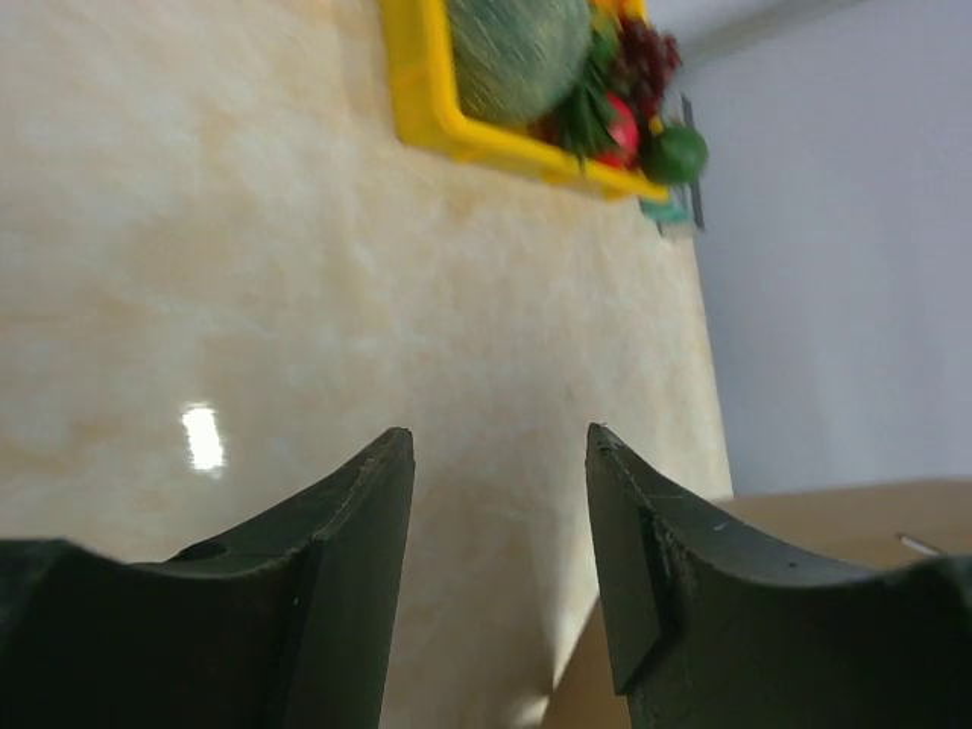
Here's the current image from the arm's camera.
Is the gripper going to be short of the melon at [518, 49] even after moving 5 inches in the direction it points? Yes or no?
yes
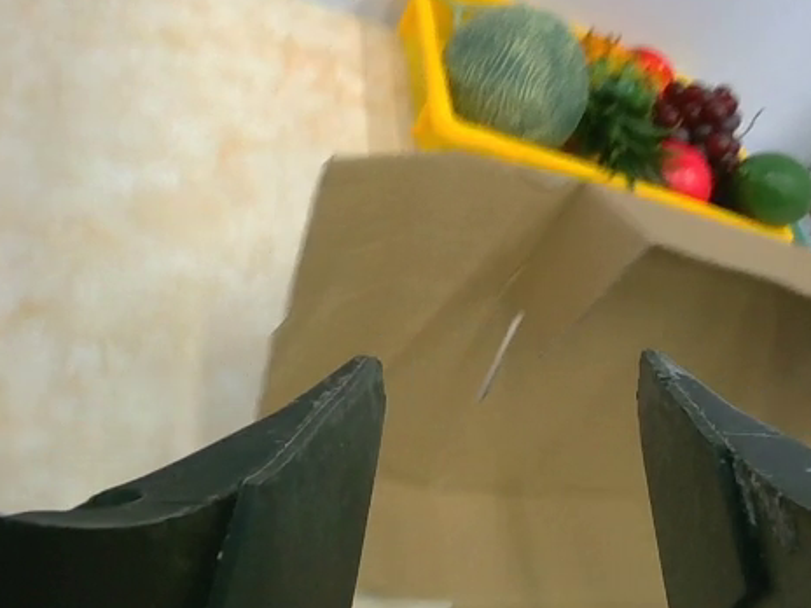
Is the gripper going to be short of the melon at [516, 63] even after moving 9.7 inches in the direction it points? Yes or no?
yes
